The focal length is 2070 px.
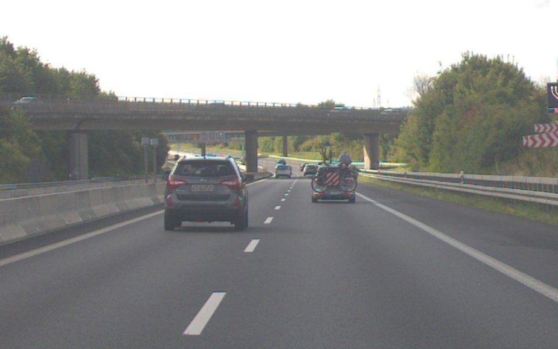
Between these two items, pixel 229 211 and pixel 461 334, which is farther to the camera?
pixel 229 211

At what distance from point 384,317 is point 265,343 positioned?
122 inches

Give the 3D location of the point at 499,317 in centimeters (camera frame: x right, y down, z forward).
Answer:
(218, 140, 2041)

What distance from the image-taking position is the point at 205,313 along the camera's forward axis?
68.9ft

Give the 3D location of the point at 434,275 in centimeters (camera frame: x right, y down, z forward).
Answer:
(210, 135, 2784)

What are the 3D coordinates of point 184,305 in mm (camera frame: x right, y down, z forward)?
(-1005, 1385, 22135)

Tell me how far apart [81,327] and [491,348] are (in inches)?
160

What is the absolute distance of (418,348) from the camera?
1707 centimetres

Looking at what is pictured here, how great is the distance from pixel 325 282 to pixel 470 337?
818 centimetres

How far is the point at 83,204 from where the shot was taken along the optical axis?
50.2 m

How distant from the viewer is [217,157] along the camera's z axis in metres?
45.9

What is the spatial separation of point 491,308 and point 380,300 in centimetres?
191

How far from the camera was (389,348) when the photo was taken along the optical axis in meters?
16.8

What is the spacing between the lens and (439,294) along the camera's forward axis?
23.7 metres

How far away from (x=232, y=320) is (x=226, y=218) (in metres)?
26.0

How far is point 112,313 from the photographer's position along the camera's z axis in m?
21.0

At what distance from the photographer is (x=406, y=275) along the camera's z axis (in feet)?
91.3

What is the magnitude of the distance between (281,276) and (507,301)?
5.53m

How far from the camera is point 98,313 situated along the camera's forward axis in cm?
2092
